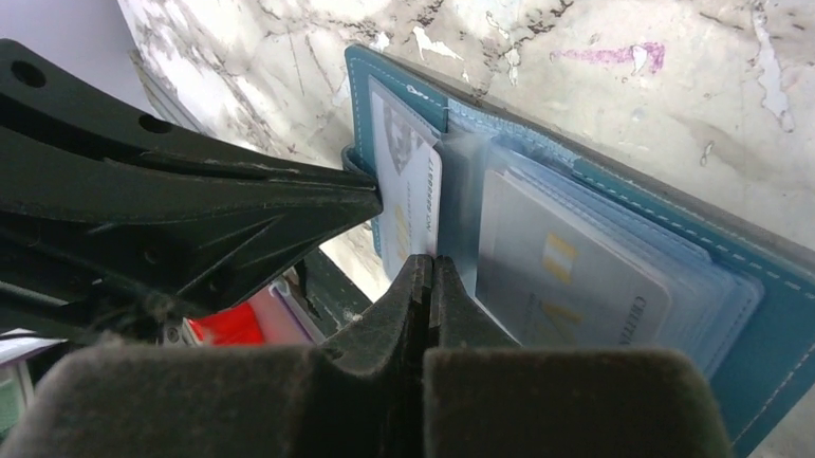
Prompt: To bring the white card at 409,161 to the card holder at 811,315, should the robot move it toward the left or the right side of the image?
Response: Right.

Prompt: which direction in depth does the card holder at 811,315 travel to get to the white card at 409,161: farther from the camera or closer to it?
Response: Farther.

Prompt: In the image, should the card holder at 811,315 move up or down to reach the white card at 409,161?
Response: Up.

